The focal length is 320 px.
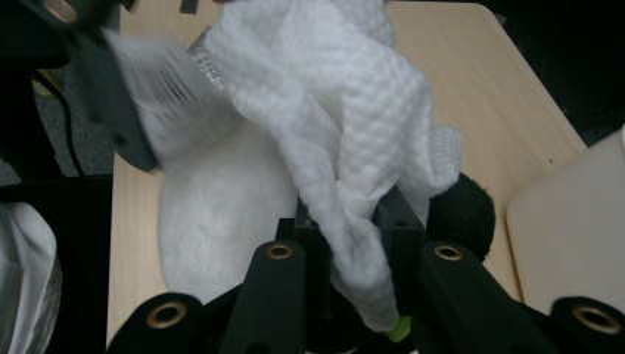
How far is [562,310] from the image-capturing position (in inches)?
2.18

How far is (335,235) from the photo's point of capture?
77 mm

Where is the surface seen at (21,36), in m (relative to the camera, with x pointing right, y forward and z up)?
(-0.288, 0.316, 0.139)

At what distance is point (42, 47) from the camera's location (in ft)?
1.053

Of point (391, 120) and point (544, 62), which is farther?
point (544, 62)

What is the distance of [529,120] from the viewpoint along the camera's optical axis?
45.8 cm

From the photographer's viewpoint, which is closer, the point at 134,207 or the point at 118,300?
the point at 118,300

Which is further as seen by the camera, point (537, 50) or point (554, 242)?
point (537, 50)

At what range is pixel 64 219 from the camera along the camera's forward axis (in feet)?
1.293

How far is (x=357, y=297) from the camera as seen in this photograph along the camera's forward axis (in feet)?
0.252

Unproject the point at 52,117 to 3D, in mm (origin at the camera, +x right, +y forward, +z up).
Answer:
(-850, 1039, 195)

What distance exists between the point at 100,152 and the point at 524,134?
111.6cm

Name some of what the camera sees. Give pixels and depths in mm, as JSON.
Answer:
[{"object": "white waffle-weave cloth", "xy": [347, 139], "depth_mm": 82}]

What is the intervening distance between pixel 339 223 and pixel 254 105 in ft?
0.124

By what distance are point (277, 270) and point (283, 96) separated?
43 mm

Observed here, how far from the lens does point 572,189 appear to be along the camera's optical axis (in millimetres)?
279

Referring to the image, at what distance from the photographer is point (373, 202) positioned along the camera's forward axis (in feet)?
0.281

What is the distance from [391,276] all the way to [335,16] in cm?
6.6
